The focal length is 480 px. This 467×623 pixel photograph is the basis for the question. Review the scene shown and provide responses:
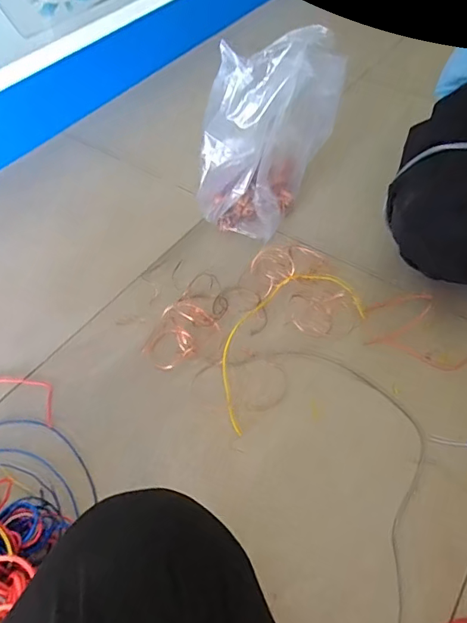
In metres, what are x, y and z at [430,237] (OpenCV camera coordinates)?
(0.273, -0.103, 0.663)

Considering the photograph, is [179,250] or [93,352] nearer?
[93,352]

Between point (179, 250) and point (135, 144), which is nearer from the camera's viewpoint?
point (179, 250)

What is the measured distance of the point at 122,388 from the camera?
0.670 meters

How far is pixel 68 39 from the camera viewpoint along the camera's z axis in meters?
1.017

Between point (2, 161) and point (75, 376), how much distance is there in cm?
56.9

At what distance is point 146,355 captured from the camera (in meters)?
0.699

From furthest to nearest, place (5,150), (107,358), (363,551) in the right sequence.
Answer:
(5,150) → (107,358) → (363,551)

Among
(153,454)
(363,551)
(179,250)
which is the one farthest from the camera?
(179,250)

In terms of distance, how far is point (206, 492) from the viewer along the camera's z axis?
0.584 metres

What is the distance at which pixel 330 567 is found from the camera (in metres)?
0.530

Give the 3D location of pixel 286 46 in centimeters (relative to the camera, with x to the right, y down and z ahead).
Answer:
(7.1, -35.4, 63.8)

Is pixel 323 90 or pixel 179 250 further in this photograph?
pixel 179 250

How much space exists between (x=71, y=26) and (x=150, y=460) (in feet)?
3.066

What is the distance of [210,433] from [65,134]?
31.10 inches

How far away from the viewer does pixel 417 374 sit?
0.677m

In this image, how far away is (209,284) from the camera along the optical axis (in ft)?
2.477

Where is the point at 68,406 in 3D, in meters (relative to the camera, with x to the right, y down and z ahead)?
(-0.224, 0.129, 0.649)

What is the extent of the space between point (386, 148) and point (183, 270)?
51.9cm

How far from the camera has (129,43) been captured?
110.0 centimetres

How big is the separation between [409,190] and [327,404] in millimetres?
324

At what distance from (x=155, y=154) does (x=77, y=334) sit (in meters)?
0.498

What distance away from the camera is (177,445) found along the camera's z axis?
2.037 feet
